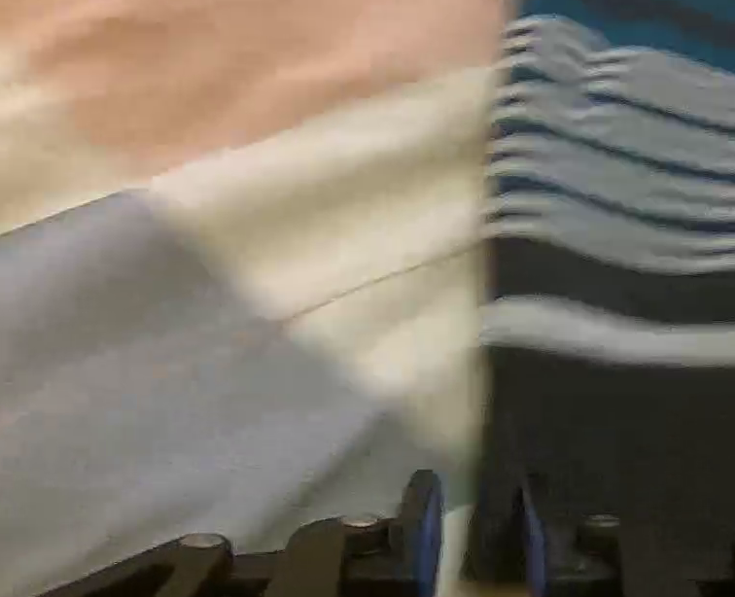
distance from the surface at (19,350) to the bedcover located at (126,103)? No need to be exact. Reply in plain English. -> Straight-line distance, the surface at (19,350) to the bedcover located at (126,103): 7 cm.
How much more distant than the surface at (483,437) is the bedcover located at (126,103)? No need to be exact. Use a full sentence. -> Compared with the surface at (483,437), the bedcover located at (126,103) is farther from the lens by 3 cm.
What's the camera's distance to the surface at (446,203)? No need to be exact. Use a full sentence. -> The camera is separated from the surface at (446,203) by 18 cm.
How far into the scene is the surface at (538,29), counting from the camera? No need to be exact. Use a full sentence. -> The range from the camera to the surface at (538,29) is 19 cm.
